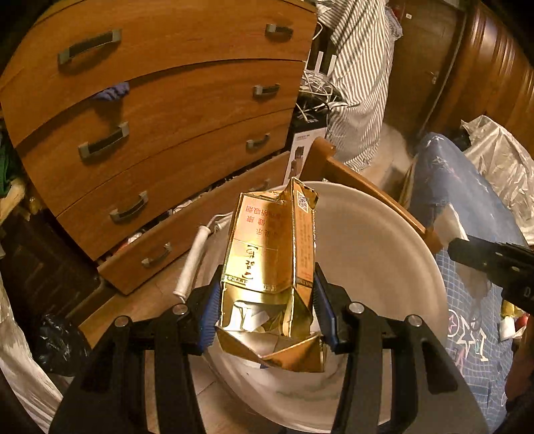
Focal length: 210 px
[request] How wide is the torn gold carton from the gripper's point of view? Answer in mm. Format: JSON
[reply] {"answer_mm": 45}
